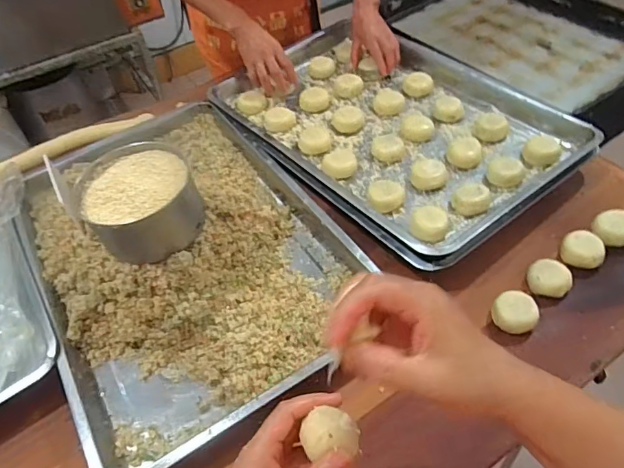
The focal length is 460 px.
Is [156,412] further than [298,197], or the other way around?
[298,197]

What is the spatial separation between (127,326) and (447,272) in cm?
43.3

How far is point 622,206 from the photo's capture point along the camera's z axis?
26.69 inches

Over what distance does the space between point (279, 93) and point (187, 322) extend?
506 millimetres

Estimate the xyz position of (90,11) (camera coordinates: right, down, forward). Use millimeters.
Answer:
(-728, -729, 1544)

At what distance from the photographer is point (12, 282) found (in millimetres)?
645

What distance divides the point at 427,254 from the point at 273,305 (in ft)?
0.69

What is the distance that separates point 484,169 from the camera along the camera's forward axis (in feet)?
2.40

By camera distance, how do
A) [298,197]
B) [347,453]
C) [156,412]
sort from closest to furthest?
[347,453] < [156,412] < [298,197]

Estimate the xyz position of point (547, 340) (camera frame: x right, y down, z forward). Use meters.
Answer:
(0.288, 0.131, 0.554)

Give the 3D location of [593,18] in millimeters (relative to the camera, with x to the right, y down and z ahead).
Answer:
(682, -521, 1129)

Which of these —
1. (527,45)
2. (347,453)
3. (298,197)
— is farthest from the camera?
(527,45)

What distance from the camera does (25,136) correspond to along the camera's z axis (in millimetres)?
1854

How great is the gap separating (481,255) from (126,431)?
0.52m

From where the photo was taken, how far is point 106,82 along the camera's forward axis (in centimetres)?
233.4

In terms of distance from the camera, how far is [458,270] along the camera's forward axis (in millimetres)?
646

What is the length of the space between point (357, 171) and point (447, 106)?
0.23 meters

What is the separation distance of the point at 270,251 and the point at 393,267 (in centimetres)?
18.0

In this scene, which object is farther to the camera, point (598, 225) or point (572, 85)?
point (572, 85)

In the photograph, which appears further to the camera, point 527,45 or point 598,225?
point 527,45

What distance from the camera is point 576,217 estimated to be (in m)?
0.67

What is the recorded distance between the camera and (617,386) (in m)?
1.22

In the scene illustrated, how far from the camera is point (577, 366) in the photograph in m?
0.52
